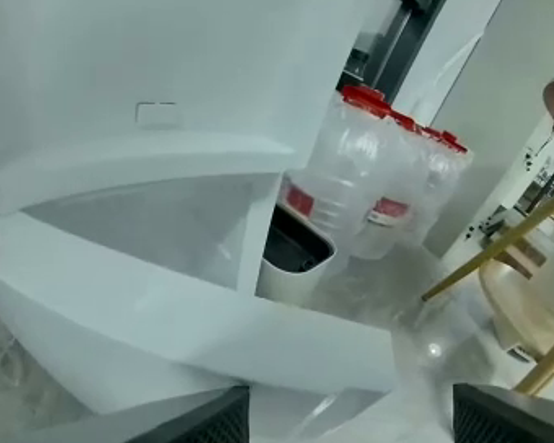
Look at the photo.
hey which is further back, the spot at pixel (321, 192) or the spot at pixel (222, 95)
Answer:
spot at pixel (321, 192)
Would the spot at pixel (437, 171) be more than 60 in from the camera in this shot?
Answer:
no
Which one is farther, camera-wise: the spot at pixel (197, 220) or the spot at pixel (272, 75)?
Answer:
spot at pixel (197, 220)
